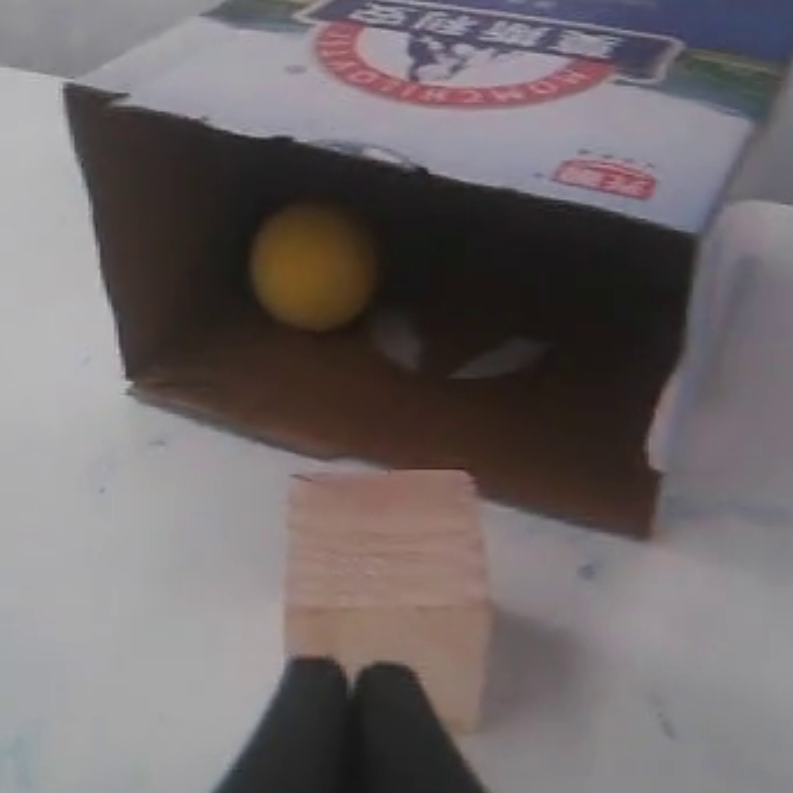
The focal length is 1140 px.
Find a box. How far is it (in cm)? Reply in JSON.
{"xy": [536, 126], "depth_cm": 40.9}
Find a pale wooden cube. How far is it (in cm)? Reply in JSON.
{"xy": [387, 561], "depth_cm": 34.4}
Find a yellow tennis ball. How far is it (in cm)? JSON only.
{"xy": [315, 259], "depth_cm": 51.8}
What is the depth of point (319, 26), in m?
0.493
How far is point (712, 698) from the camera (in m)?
0.377
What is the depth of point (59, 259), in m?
0.604
